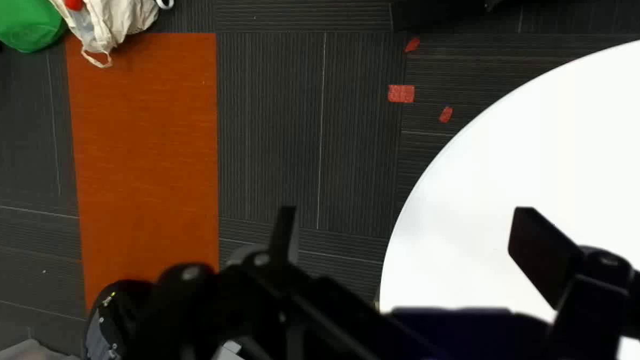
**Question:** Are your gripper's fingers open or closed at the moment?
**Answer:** Open, spread wide apart.

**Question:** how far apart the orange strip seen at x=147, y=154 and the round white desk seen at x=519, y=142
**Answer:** 1.35 m

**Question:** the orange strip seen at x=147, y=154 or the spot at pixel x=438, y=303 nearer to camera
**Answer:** the spot at pixel x=438, y=303

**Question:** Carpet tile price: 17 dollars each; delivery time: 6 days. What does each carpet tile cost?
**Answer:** 17 dollars

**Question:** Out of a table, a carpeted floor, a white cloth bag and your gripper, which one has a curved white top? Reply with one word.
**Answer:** Table

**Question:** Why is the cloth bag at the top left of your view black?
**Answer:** It isn't black; it's whitish.

